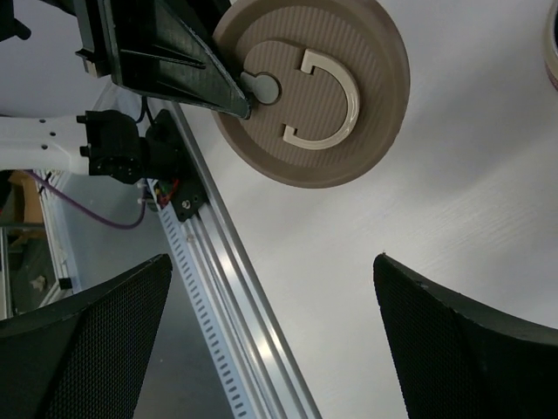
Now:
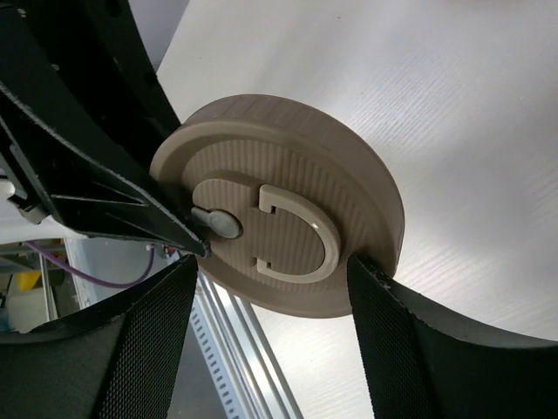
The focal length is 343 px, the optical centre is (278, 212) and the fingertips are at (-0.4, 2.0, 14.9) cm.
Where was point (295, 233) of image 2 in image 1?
[325, 94]
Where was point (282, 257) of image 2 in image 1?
[309, 122]
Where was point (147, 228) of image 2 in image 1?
[195, 93]
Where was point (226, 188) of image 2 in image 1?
[277, 50]
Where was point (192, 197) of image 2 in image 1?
[243, 62]
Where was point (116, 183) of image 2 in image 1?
[182, 42]
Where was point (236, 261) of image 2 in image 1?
[266, 132]
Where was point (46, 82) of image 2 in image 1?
out of view
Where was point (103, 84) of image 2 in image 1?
out of view
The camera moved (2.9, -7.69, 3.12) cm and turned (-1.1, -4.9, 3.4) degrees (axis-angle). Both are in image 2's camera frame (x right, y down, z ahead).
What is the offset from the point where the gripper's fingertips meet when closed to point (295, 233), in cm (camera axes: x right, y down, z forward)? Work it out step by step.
In image 1: (325, 94)
Lens distortion: small
Corrected for the turn = (325, 94) rotated by (1.1, 4.9, -3.4) degrees = (348, 81)
Shift in y = 81 - 233 = -152 px
Pixels from centre = 81 - 212 = -131 px
Depth = (focal length × move down - pixels from centre × move ahead) / shift = (343 × (-7.69) - (-131) × 3.12) / (-152) = (-2637.67 - (-408.72)) / (-152) = -2228.95 / (-152) = 14.7 cm
Right of the camera = (x - centre x) × depth / focal length = (295 - 278) × 14.7 / 343 = 0.7 cm
Down from the camera = (y - centre y) × depth / focal length = (233 - 212) × 14.7 / 343 = 0.9 cm
From the fingertips = (right, down, depth) - fingertips = (0.7, 0.9, 14.7) - (-0.4, 2.0, 14.9) = (1.1, -1.1, -0.2) cm
Would the fingertips close on that exact spot? maybe
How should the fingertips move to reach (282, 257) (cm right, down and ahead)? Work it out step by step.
In image 1: (309, 122)
Lens distortion: small
Corrected for the turn = (309, 122) rotated by (1.1, 4.9, -3.4) degrees = (333, 111)
Shift in y = 111 - 257 = -146 px
Pixels from centre = 111 - 212 = -101 px
Depth = (focal length × move down - pixels from centre × move ahead) / shift = (343 × (-7.69) - (-101) × 3.12) / (-146) = (-2637.67 - (-315.12)) / (-146) = -2322.55 / (-146) = 15.9 cm
Right of the camera = (x - centre x) × depth / focal length = (282 - 278) × 15.9 / 343 = 0.2 cm
Down from the camera = (y - centre y) × depth / focal length = (257 - 212) × 15.9 / 343 = 2.1 cm
From the fingertips = (right, down, depth) - fingertips = (0.2, 2.1, 15.9) - (-0.4, 2.0, 14.9) = (0.6, 0.1, 1.0) cm
Would the fingertips close on that exact spot? maybe
